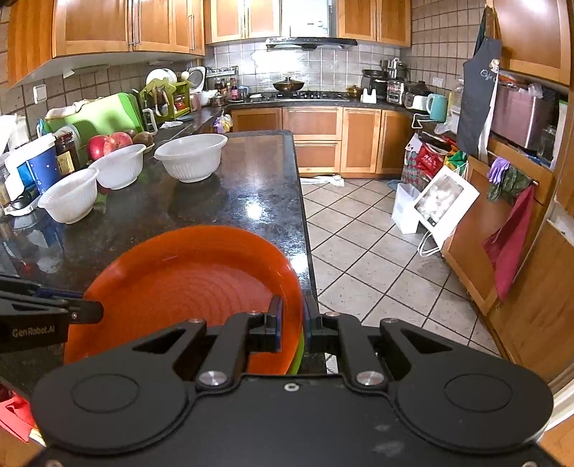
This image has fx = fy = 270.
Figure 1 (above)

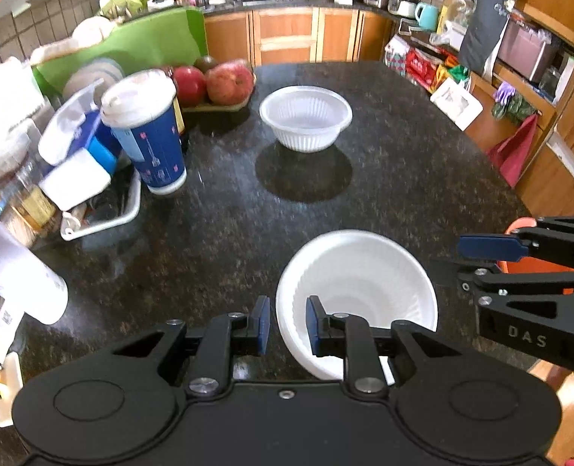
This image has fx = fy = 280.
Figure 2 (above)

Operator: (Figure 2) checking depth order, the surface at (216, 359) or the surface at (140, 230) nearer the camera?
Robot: surface at (216, 359)
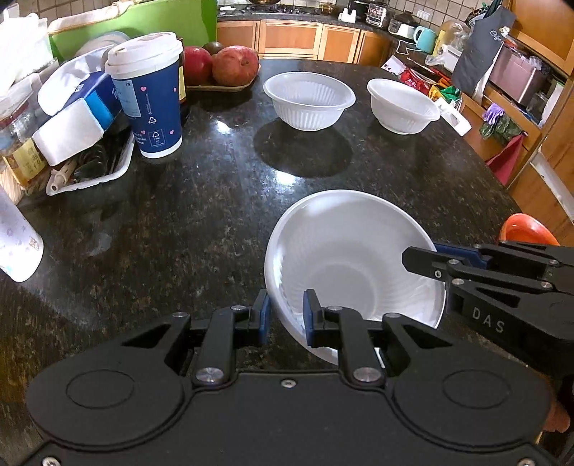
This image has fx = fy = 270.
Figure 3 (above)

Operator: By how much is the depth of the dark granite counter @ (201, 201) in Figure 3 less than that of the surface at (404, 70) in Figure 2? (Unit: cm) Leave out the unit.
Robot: 173
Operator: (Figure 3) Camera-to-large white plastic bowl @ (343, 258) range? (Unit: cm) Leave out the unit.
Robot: 21
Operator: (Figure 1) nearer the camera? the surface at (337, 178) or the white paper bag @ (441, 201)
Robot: white paper bag @ (441, 201)
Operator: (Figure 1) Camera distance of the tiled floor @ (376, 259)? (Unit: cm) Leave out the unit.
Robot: 179
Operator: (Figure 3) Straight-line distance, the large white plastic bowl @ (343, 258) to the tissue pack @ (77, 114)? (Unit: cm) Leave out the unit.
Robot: 32
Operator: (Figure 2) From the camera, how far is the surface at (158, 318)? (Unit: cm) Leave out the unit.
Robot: 26
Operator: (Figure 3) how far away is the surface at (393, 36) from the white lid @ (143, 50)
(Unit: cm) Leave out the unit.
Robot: 255
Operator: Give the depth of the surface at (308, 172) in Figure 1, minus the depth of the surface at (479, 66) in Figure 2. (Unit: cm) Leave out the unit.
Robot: 169
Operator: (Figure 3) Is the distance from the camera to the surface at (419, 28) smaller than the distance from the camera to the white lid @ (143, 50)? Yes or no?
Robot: no
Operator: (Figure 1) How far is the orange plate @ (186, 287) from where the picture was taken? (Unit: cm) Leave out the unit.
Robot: 18
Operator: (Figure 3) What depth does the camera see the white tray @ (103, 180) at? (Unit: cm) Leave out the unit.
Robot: 25
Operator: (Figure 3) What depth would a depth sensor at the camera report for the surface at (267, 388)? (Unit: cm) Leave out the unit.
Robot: 5
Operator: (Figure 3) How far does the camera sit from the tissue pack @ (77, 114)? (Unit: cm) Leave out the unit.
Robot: 20
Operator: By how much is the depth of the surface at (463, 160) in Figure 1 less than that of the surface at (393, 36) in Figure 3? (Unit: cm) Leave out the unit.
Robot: 48
